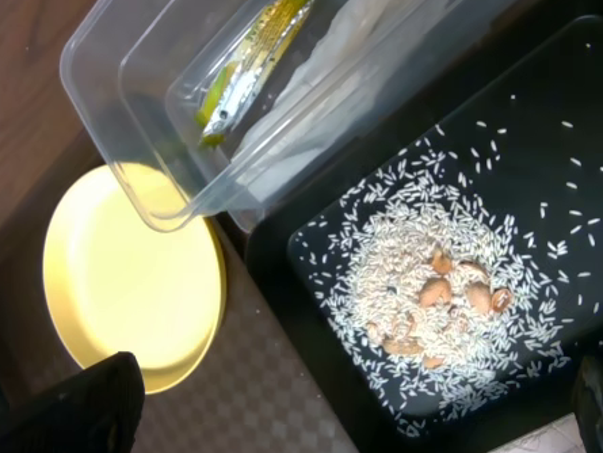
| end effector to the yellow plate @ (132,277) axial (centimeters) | 25 |
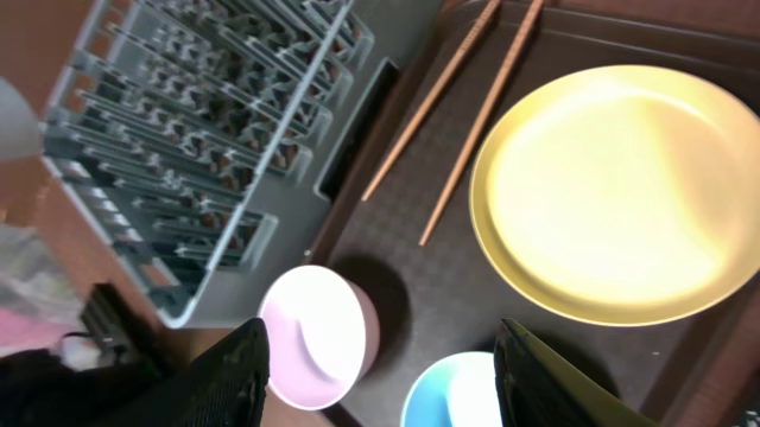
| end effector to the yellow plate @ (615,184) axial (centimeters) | 19 |
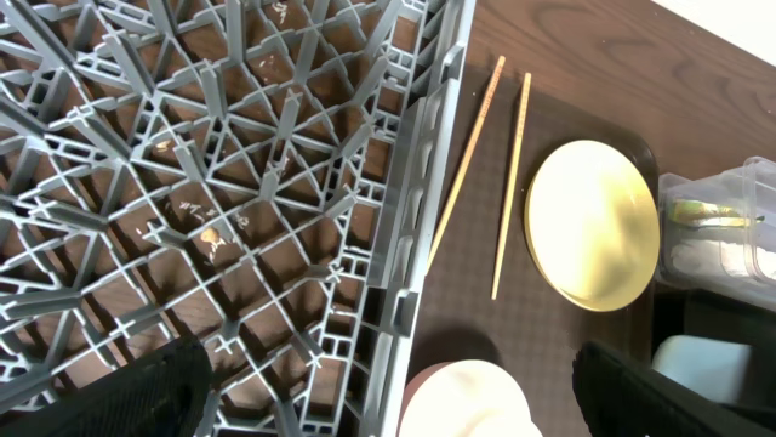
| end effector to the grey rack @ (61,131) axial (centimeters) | 21 |
